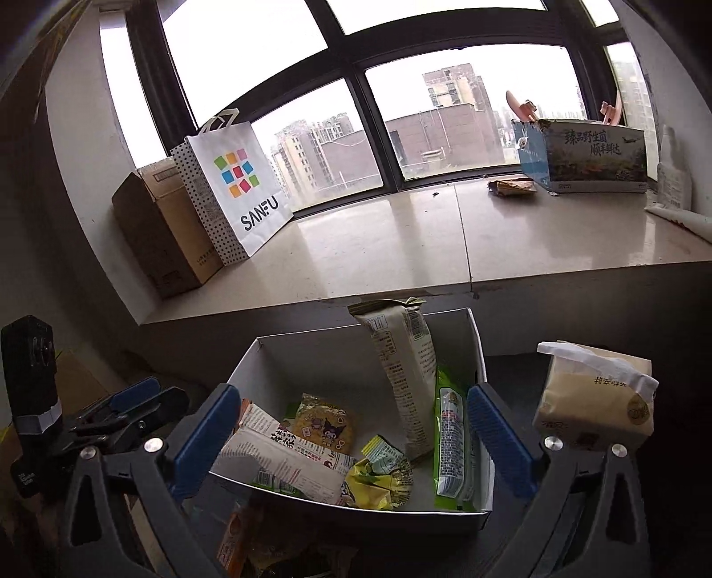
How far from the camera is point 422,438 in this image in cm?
25.2

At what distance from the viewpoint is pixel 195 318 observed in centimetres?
52.2

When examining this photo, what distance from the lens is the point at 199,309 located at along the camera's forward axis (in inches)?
21.50

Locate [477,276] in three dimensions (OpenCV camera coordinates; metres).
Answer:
(0.150, -0.037, 0.300)

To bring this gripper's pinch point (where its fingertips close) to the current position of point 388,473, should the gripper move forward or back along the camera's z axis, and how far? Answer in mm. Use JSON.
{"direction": "forward", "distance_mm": 84}

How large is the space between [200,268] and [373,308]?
2.021 feet

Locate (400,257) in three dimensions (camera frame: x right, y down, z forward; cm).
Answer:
(7.5, -7.6, 40.6)

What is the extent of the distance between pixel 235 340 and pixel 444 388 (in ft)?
1.369

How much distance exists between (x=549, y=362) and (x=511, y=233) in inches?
7.74

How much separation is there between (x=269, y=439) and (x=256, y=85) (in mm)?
1037

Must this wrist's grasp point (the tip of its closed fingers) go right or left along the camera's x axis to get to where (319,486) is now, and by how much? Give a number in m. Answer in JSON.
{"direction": "left", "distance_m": 0.033}

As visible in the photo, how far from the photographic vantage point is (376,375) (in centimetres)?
35.2

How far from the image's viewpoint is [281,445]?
25.0cm

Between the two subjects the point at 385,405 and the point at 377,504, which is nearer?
the point at 377,504

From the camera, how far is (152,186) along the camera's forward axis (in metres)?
0.533

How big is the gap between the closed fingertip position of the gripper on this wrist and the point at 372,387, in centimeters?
25.2

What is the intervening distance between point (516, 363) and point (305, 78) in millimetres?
911

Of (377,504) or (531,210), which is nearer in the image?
(377,504)

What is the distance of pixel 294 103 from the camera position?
2.296 ft

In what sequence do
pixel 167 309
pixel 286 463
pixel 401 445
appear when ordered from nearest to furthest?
1. pixel 286 463
2. pixel 401 445
3. pixel 167 309

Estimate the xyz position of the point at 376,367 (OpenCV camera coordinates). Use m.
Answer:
(0.033, 0.077, 0.343)

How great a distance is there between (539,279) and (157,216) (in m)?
0.826

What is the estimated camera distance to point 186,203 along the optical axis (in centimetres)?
63.5

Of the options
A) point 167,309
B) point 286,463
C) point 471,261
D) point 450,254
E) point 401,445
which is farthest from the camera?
point 167,309

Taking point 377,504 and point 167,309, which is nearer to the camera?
point 377,504

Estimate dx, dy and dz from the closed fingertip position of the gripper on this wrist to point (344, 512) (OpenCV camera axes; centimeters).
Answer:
(-0.6, 11.6, 3.3)

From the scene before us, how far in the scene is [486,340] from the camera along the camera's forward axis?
33.6 cm
